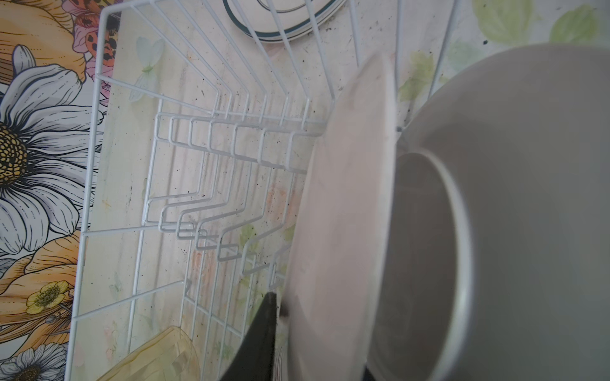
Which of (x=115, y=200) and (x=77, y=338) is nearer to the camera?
(x=115, y=200)

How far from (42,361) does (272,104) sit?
72.2cm

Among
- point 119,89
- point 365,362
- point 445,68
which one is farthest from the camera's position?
point 119,89

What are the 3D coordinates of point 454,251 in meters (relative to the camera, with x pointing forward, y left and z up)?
(0.065, -0.048, -0.019)

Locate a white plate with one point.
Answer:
[346,215]

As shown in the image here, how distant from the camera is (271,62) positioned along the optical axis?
248 millimetres

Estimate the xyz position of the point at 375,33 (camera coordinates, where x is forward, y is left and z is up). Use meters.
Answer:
(0.199, -0.073, 0.130)

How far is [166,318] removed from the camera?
0.331m

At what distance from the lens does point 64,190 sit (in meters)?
0.417

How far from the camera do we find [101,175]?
0.424 m

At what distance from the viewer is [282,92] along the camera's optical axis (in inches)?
9.57

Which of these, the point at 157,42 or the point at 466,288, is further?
the point at 157,42

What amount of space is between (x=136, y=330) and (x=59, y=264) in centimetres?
24.3

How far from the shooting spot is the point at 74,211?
439mm

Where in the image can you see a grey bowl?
(511, 148)

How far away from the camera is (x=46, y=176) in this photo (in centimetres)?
39.0

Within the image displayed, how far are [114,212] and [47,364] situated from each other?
39.4cm

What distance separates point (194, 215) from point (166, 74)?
0.700 ft

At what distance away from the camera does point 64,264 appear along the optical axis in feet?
1.468
